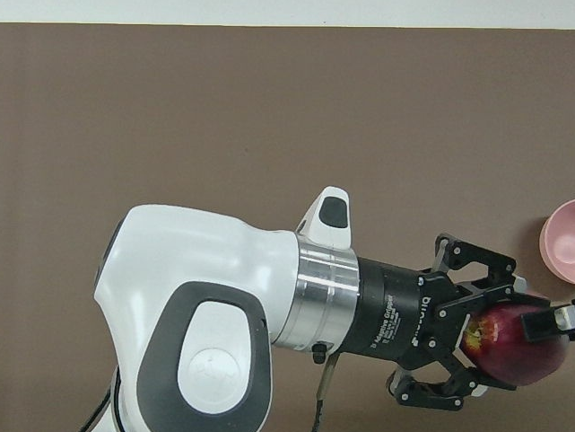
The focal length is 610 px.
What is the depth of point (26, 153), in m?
0.897
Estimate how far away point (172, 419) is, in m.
0.374
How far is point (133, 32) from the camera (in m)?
0.928
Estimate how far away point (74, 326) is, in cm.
86.4
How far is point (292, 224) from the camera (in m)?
0.891
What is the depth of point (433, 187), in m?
0.898
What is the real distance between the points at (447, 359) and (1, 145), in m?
0.702
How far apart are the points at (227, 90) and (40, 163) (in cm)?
29.6
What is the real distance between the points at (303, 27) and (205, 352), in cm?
69.7
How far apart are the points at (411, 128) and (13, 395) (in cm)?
68.9
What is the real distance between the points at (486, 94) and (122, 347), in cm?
74.5
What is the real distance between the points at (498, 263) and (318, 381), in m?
0.419
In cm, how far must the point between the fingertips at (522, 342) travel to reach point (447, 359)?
7.9
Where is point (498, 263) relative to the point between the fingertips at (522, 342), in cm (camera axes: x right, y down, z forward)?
-3.6, -6.7, -3.9
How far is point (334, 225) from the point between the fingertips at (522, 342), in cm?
19.9
